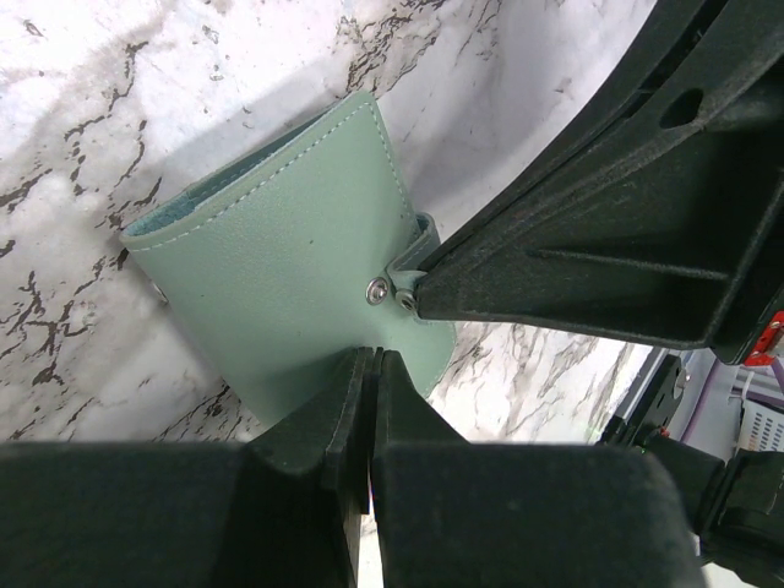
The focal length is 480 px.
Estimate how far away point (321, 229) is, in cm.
12.3
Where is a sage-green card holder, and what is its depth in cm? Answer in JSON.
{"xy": [267, 257], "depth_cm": 11.6}
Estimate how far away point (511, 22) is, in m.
0.19
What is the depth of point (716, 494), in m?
0.35
